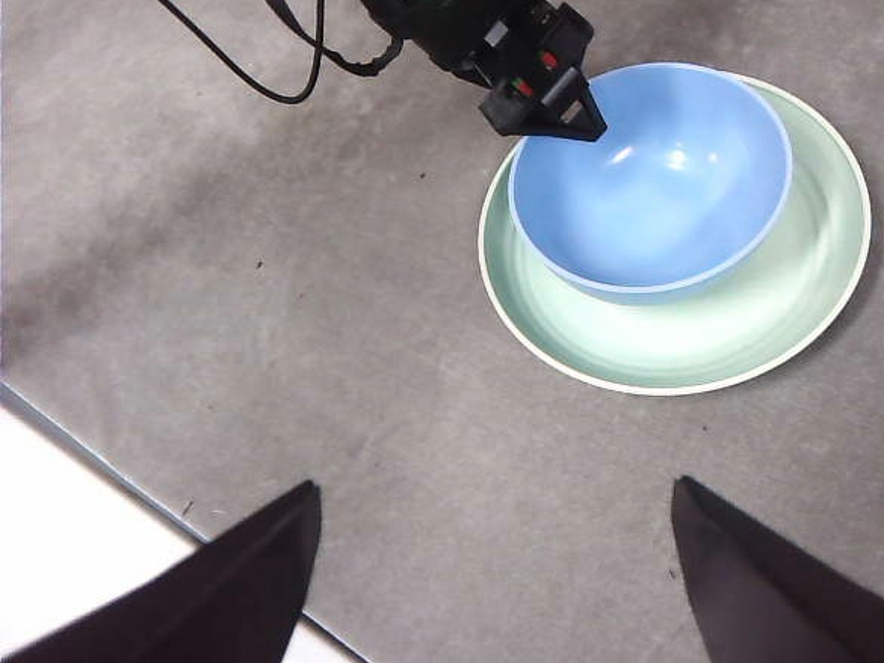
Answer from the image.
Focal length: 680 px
- The white floor strip @ column 91, row 538 is to the right of the end effector, true? Reply YES or NO.
- NO
- What's the approach distance from the fingertips to the white floor strip @ column 91, row 538? (in centimeters) Round it. Say it as you would aloud.
- twenty-two centimetres
